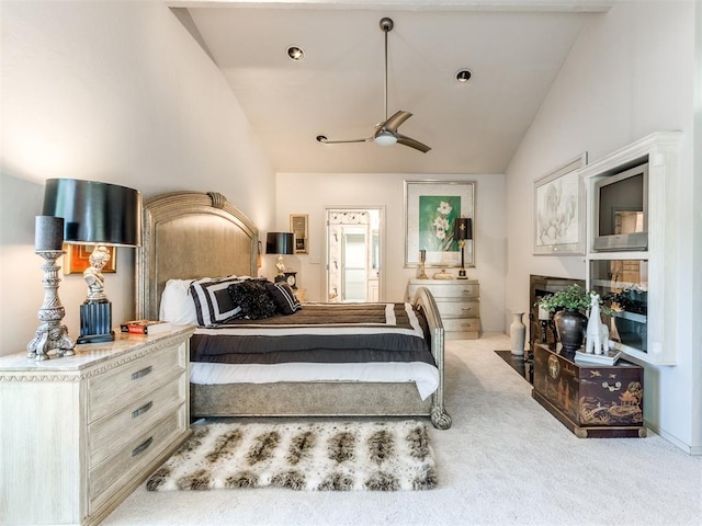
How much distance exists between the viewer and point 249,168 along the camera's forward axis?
15.4 feet

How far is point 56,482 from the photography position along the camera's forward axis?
149 centimetres

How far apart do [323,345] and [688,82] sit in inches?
112

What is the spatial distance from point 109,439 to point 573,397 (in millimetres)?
2740

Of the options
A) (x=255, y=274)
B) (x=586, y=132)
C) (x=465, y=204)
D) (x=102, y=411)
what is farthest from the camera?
(x=465, y=204)

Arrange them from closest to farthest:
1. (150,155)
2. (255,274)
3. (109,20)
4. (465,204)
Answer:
(109,20), (150,155), (255,274), (465,204)

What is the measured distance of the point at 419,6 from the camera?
2936mm

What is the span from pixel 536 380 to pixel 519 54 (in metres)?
3.27

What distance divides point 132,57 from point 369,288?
5.55 metres

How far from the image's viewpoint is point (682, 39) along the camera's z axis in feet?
7.40

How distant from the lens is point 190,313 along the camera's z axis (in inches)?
108

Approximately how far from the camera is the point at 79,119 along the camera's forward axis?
82.7 inches

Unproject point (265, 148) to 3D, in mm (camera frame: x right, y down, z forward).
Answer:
(-1245, -1679, 5246)

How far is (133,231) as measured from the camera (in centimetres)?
189

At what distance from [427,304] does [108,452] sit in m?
2.33

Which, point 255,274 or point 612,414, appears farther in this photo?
point 255,274

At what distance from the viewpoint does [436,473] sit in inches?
75.5

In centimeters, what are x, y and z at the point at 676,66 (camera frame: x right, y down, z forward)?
(209, -126, 230)

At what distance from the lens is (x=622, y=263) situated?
8.52 feet

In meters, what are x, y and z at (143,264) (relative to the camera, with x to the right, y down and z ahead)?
(-1.49, 0.01, 2.57)

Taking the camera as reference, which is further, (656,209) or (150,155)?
(150,155)

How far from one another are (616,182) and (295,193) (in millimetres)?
4429

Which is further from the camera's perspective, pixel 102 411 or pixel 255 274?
pixel 255 274
